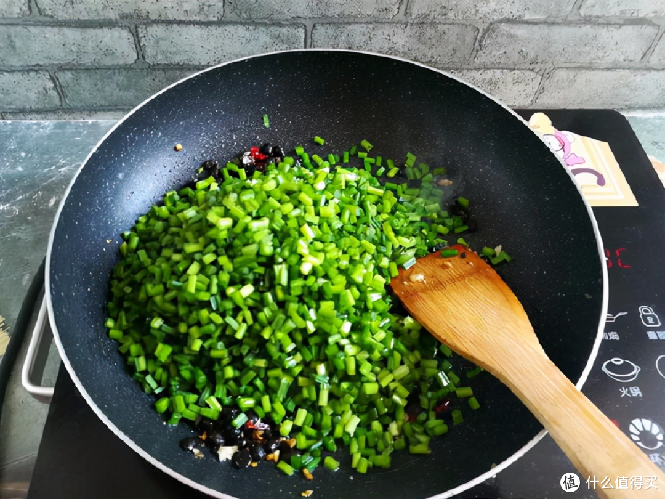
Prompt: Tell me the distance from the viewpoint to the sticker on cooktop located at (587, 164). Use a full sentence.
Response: The depth of the sticker on cooktop located at (587, 164) is 18.4 inches.

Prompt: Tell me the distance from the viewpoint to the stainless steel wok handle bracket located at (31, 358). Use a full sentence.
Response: The depth of the stainless steel wok handle bracket located at (31, 358) is 14.4 inches.

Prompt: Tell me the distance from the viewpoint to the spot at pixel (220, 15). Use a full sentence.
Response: The depth of the spot at pixel (220, 15) is 18.5 inches.

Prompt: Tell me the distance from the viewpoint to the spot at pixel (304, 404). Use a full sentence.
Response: The depth of the spot at pixel (304, 404) is 14.2 inches.

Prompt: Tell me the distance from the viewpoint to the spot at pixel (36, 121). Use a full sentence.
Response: The depth of the spot at pixel (36, 121) is 19.8 inches.

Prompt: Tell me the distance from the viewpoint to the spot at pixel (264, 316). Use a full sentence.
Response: The depth of the spot at pixel (264, 316) is 13.8 inches.

